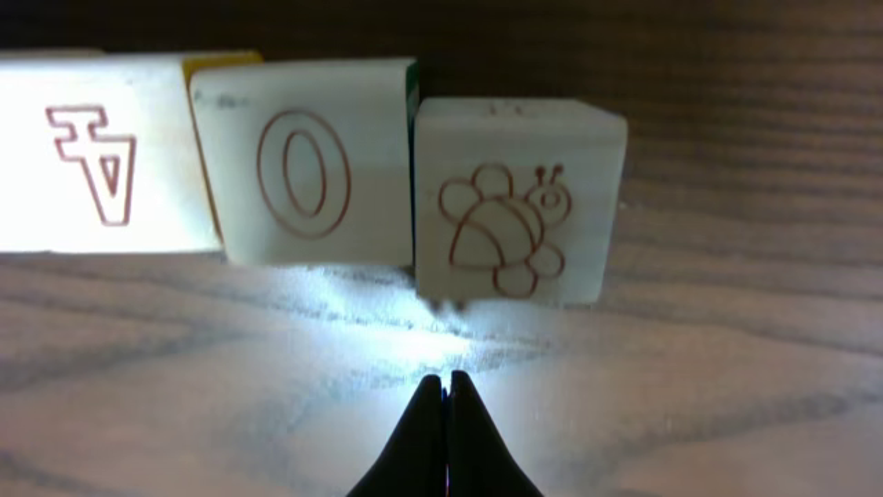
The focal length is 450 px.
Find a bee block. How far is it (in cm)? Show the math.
Pixel: (516, 158)
Opposite edges: (416, 199), (616, 202)
Size in pixels = sqrt((616 - 416)^2 + (202 - 199)^2) = 200 px
Real size: about 3.0 cm
Depth = focal length * real size / size in pixels = 450 * 3.0 / 200 = 6.8 cm
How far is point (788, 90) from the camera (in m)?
0.09
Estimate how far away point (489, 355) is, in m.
0.12
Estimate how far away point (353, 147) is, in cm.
6.3
